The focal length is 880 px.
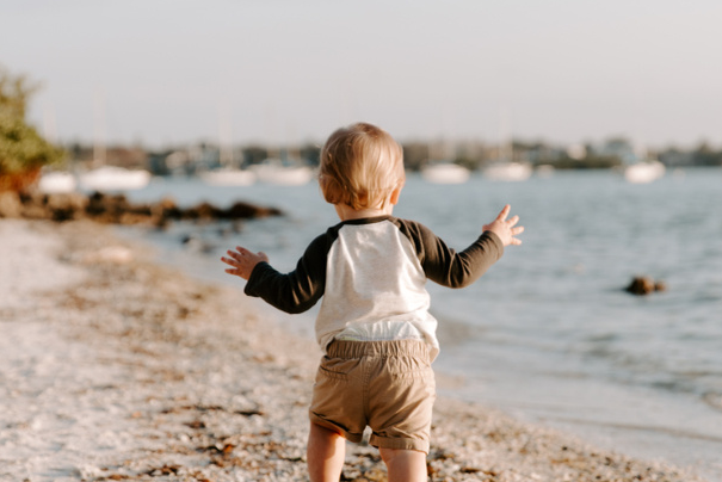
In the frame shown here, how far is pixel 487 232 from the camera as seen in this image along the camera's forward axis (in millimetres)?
3554

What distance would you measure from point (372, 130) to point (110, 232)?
2643 cm

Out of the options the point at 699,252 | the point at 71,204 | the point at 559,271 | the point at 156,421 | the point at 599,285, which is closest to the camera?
the point at 156,421

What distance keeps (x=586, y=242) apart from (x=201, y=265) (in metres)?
13.3

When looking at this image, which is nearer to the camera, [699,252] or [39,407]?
[39,407]

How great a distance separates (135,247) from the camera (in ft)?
77.6

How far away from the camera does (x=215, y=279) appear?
1707 centimetres

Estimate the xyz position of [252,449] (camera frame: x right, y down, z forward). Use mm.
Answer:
(-615, 1181, 4974)

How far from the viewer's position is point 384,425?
3414 millimetres

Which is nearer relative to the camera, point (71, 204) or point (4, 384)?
point (4, 384)

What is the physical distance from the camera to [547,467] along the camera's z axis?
5.16m

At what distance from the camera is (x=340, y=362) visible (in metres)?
3.42

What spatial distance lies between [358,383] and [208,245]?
2237 cm

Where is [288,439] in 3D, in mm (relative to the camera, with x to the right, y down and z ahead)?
(-431, 1178, 5200)

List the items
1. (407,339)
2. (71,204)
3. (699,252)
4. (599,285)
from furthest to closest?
(71,204)
(699,252)
(599,285)
(407,339)

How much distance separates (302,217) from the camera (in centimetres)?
4056

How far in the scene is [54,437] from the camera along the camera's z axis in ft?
16.5

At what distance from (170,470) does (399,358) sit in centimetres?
174

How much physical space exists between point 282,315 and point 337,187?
8.57 m

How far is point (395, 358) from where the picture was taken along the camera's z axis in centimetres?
338

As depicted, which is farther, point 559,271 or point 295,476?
point 559,271

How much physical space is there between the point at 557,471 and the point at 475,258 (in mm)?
2222

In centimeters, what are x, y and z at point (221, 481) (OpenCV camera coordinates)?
(-70, 120, 438)
